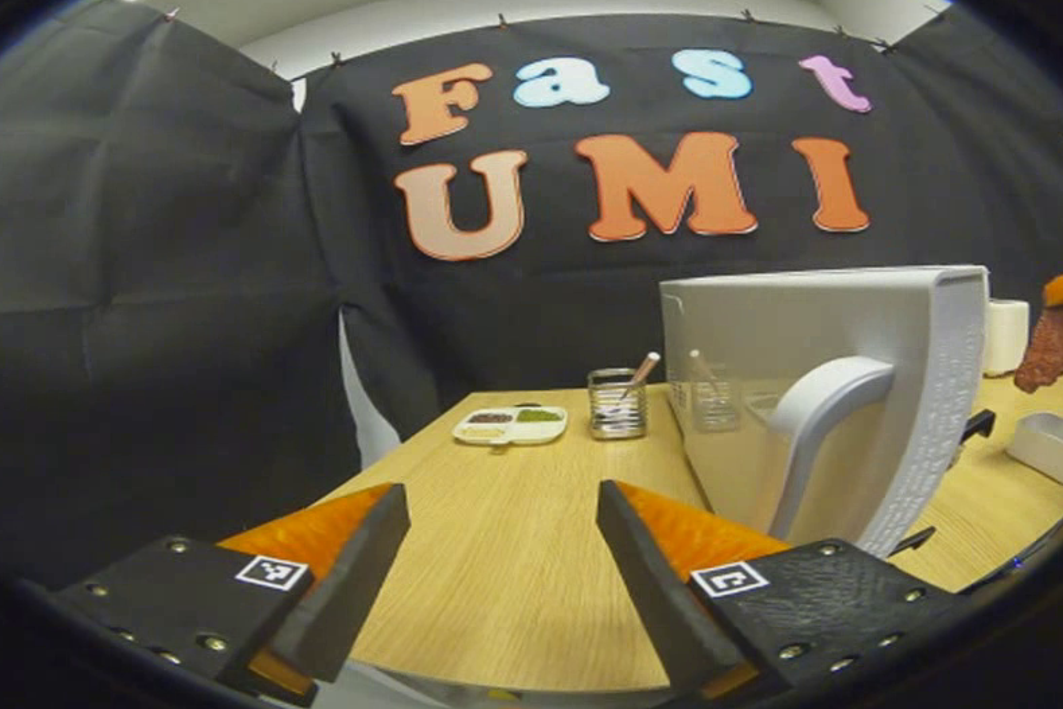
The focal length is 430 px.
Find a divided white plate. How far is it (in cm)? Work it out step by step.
Location: (511, 424)
Edge pixels: (456, 425), (567, 425)
Span in pixels = 567 - 456 = 111 px
True span ≈ 16.9 cm
Distance from the camera = focal length * true span / span in pixels = 430 * 16.9 / 111 = 65.5 cm
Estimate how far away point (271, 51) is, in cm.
131.4
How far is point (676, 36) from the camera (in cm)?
83.9
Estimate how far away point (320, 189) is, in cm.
110.0
